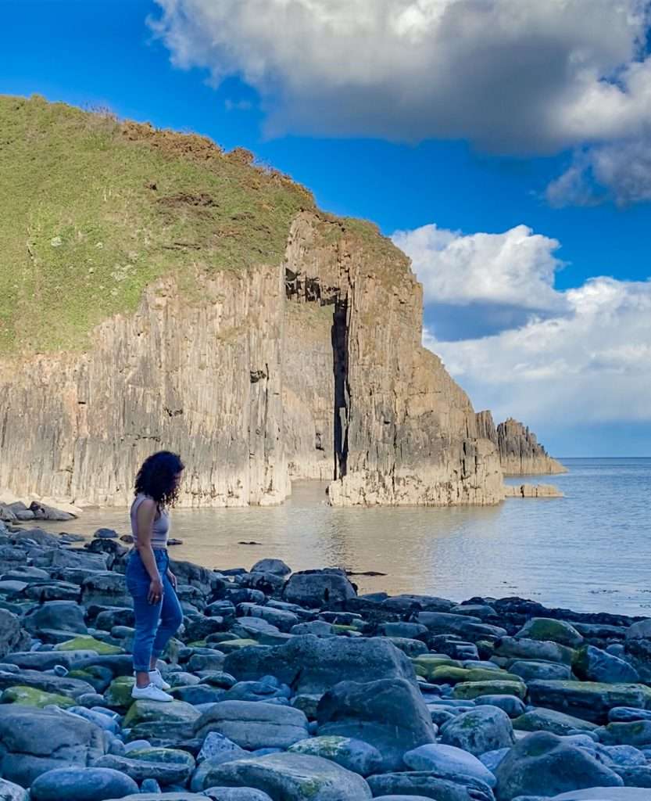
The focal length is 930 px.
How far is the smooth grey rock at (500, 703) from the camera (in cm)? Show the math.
Edge pixels: (479, 697), (523, 713)
Actual span ≈ 36.0 cm
Span in pixels = sqrt((523 - 479)^2 + (713 - 697)^2) = 47 px
Distance = focal length * actual span / span in pixels = 930 * 36.0 / 47 = 712.3 cm
